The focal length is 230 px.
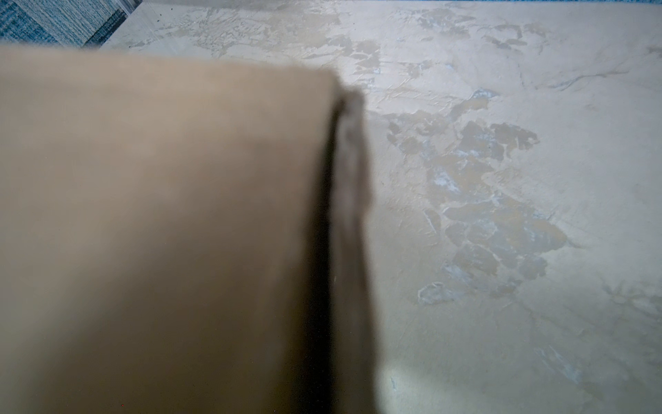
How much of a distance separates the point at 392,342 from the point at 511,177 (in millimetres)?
158

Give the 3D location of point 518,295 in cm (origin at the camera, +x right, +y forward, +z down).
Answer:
(13.3, 16.2, 5.9)

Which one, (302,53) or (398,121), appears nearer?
(398,121)

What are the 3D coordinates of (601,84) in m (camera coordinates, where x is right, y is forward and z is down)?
(0.251, 0.213, -0.103)

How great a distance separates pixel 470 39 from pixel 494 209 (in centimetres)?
19.4

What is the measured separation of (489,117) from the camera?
8.61 inches

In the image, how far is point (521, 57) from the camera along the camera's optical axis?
0.239 m

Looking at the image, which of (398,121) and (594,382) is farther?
(398,121)

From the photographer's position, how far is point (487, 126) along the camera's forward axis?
215 millimetres

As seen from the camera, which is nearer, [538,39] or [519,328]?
[519,328]

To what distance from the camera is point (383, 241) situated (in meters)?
0.191

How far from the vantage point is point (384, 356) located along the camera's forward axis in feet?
0.528

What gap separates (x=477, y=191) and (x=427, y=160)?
0.047m

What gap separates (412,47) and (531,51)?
0.389ft

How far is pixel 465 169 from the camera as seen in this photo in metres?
0.203

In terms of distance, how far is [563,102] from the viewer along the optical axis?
21.2cm

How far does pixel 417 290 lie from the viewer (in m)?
0.173

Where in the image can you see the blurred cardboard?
(161, 214)
